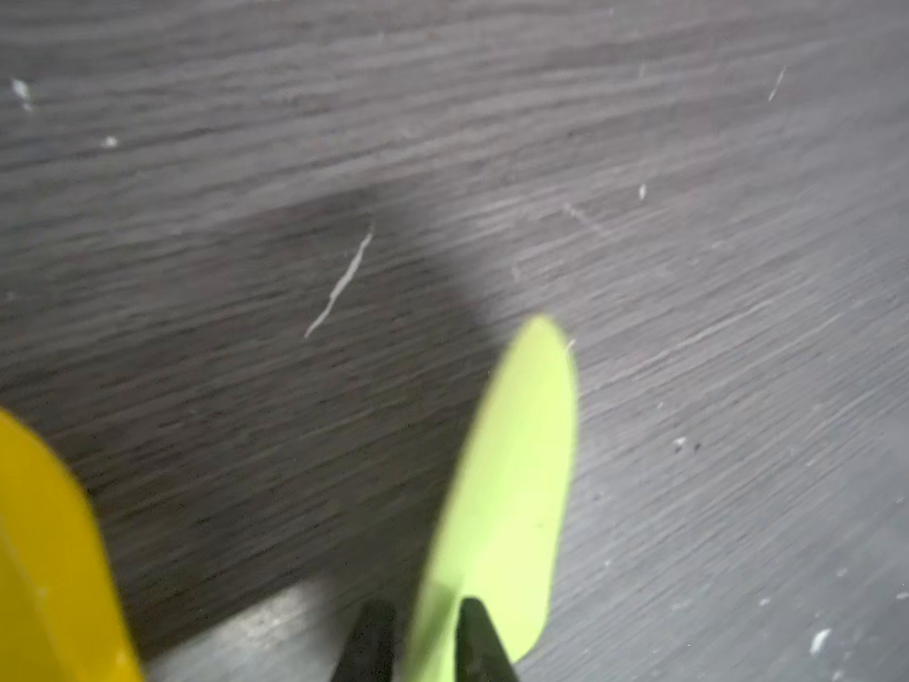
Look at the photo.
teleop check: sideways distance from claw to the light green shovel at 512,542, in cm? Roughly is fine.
To line the gripper up with the light green shovel at 512,542, it needs to move 2 centimeters to the right.
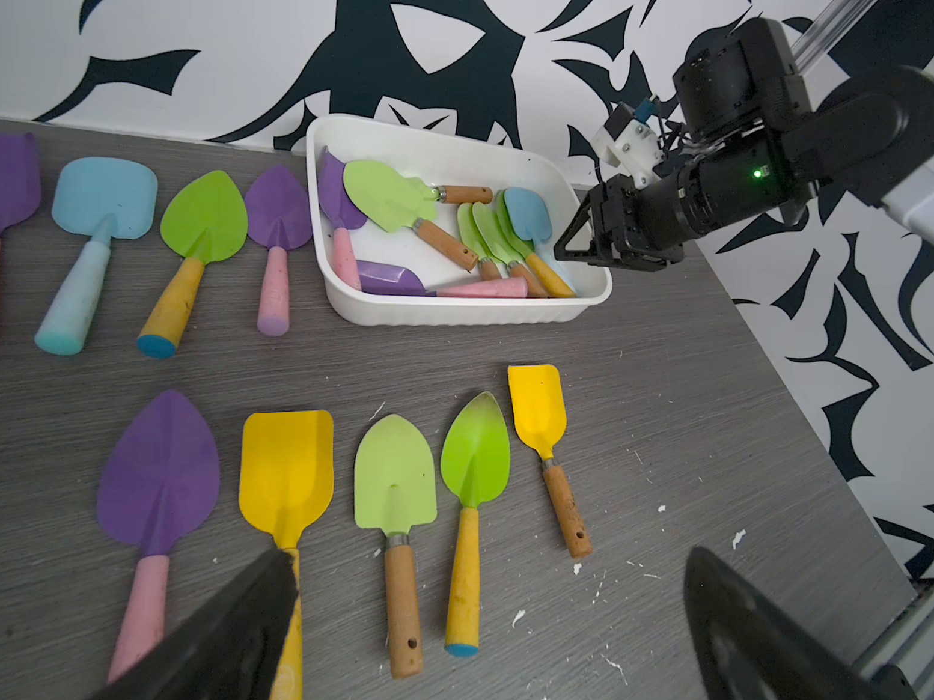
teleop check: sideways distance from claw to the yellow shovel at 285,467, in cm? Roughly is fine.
To line the gripper up with the yellow shovel at 285,467, it needs to move 15 centimeters to the left.
